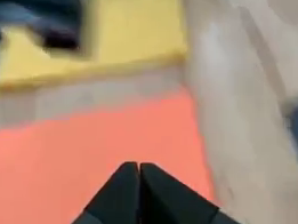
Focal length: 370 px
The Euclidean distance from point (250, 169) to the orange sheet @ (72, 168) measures 20.1 cm.
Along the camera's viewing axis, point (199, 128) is 44.4 cm out.
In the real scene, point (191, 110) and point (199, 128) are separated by 3.0 cm, point to point.
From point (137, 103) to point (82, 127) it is 7.8 cm.
